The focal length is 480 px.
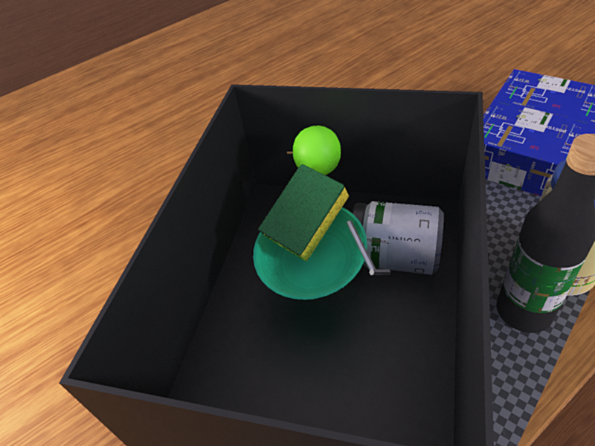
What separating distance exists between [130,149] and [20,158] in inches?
7.88

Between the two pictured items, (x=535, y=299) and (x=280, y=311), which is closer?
(x=535, y=299)

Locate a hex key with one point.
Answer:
(364, 253)

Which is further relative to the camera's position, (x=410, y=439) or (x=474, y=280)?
(x=410, y=439)

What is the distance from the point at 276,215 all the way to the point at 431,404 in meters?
0.250

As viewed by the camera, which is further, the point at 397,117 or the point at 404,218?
the point at 397,117

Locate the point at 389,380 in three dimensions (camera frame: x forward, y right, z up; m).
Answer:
(0.501, 0.095, -0.163)

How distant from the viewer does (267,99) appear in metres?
0.611

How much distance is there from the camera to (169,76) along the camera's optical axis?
0.988m

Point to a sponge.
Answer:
(304,212)

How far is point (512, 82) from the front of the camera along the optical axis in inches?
29.01

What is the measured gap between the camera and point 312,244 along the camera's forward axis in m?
0.527

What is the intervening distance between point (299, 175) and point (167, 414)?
28.7 cm

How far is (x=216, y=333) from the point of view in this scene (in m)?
0.561

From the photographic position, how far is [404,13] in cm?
106.0

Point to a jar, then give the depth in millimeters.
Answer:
[401, 236], 537 millimeters

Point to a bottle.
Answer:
(552, 244)

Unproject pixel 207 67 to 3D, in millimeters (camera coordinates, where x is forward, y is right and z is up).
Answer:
(996, -184, 320)

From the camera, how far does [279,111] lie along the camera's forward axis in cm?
61.9

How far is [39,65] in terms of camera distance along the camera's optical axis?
2437mm

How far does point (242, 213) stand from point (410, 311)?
270mm
